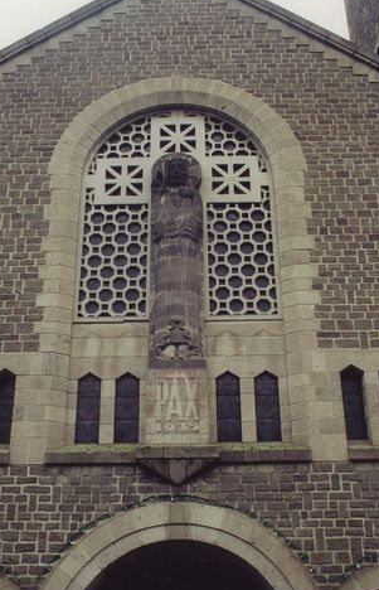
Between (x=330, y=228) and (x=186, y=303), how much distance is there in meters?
3.04

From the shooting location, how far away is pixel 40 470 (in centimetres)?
1138

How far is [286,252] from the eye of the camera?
43.4 feet

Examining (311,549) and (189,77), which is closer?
(311,549)

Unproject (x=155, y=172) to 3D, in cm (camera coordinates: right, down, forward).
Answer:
(-63, -227, 1385)

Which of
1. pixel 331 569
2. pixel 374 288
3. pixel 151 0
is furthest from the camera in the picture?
pixel 151 0

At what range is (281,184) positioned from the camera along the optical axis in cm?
1386

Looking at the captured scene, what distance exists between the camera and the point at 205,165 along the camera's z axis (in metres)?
14.3

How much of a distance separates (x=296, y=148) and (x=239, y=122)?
4.11 feet

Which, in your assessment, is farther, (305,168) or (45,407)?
(305,168)

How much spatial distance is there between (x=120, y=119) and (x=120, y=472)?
6.93 meters

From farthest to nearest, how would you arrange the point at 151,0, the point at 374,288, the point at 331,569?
the point at 151,0, the point at 374,288, the point at 331,569

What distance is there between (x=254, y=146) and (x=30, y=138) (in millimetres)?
4306

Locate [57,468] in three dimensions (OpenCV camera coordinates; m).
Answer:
(-2.08, 2.72, 11.41)

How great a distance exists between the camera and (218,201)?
45.8 ft

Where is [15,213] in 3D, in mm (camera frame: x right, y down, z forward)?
(-3178, -1480, 13517)

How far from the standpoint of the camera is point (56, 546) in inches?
427

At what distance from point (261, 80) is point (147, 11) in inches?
114

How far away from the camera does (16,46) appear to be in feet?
49.0

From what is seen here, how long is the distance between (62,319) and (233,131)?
5173mm

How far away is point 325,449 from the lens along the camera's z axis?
1157 centimetres

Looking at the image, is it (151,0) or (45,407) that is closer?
(45,407)

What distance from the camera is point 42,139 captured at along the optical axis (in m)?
14.2
